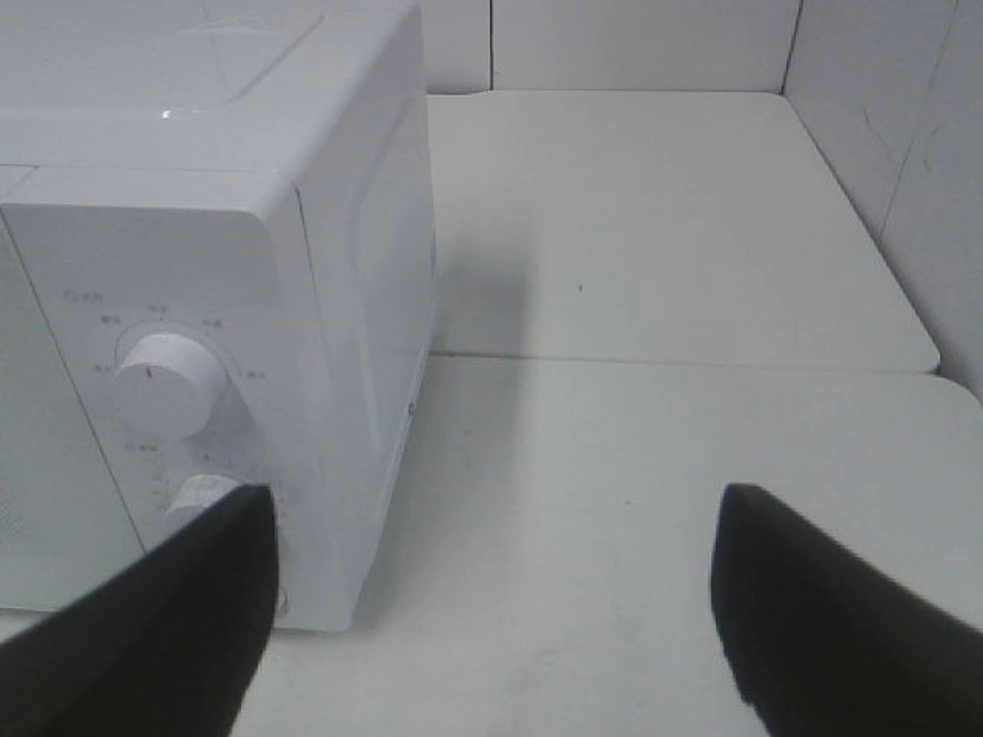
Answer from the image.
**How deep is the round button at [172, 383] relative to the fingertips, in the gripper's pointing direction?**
0.156 m from the fingertips.

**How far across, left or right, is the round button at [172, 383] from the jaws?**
Roughly 0.112 m to the left.

